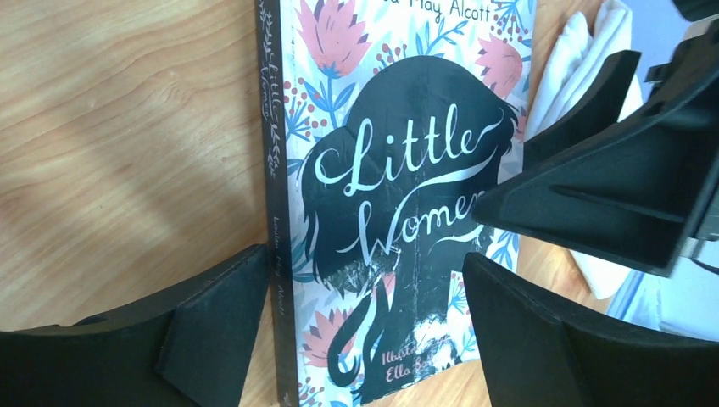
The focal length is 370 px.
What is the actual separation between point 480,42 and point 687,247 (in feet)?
0.41

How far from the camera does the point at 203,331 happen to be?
9.0cm

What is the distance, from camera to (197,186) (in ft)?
0.43

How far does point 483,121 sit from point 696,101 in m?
0.08

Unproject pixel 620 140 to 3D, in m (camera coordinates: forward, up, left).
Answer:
(0.143, 0.027, -0.101)

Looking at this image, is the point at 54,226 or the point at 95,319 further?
the point at 54,226

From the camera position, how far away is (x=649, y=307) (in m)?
0.56

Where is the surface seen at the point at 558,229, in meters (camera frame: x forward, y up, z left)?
(0.162, -0.010, -0.085)

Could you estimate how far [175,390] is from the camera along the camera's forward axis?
77 mm

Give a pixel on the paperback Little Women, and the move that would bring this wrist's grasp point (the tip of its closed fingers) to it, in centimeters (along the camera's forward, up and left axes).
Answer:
(398, 170), offset (0.5, 3.4, -1.5)

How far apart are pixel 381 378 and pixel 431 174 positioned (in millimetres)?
98

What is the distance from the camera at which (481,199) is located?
0.17 metres

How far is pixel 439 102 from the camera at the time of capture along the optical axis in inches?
6.30

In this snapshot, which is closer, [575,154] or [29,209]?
[29,209]

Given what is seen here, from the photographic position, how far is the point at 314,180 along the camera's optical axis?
13.4 centimetres

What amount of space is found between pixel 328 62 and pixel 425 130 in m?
0.05

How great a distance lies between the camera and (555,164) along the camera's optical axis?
0.15m

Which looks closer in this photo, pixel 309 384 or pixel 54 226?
pixel 54 226
